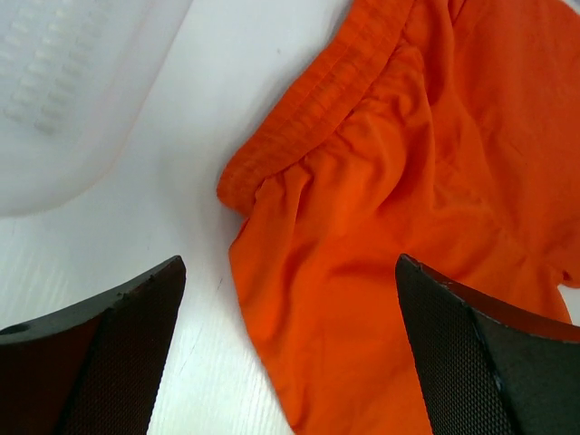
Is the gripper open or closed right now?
It's open.
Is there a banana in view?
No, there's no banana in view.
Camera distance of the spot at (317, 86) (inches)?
Looks like 9.8 in.
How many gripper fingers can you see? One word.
Two
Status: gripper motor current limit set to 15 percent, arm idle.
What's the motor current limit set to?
15 percent
